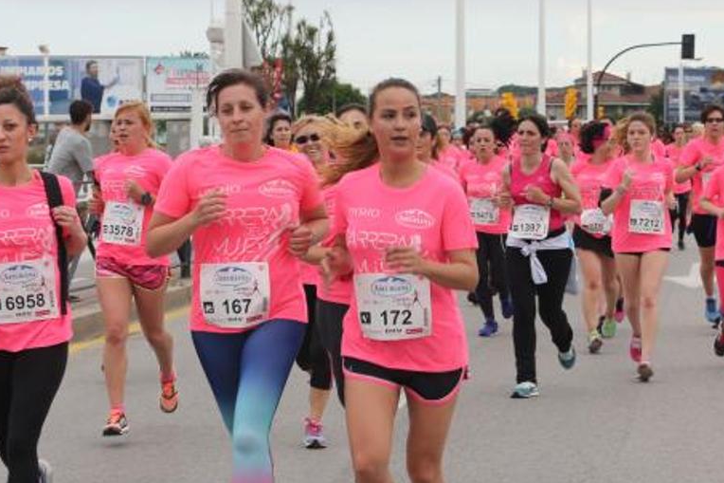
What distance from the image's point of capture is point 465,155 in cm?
1969

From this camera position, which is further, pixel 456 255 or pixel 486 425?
pixel 486 425

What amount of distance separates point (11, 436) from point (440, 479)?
1.58 meters

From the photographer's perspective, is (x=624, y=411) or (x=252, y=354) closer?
(x=252, y=354)

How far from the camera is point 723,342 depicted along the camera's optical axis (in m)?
14.1

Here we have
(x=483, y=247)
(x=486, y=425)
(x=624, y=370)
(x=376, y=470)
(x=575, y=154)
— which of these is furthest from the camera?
(x=575, y=154)

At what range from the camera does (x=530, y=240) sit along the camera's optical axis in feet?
41.1

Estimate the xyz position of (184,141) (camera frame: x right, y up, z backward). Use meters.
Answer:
(-3.68, 2.06, -38.99)

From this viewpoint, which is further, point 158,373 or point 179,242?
point 158,373

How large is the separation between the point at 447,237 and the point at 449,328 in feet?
1.05

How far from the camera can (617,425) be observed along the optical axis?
36.0 ft

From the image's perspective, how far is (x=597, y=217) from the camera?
589 inches

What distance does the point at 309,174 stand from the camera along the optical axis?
22.6ft

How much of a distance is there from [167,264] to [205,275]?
4.67 meters

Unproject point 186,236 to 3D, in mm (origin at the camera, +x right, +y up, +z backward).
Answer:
(-612, 16, -6546)

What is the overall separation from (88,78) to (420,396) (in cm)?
1546

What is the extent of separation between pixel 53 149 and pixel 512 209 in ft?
10.7

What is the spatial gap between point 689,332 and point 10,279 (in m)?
10.5

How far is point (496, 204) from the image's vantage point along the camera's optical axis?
1355cm

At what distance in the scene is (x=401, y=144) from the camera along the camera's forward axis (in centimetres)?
631

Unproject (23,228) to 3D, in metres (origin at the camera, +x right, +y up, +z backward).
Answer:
(-1.27, 0.05, -7.04)

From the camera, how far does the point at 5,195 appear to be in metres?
7.06

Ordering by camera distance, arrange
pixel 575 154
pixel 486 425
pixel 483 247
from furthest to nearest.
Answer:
1. pixel 575 154
2. pixel 483 247
3. pixel 486 425
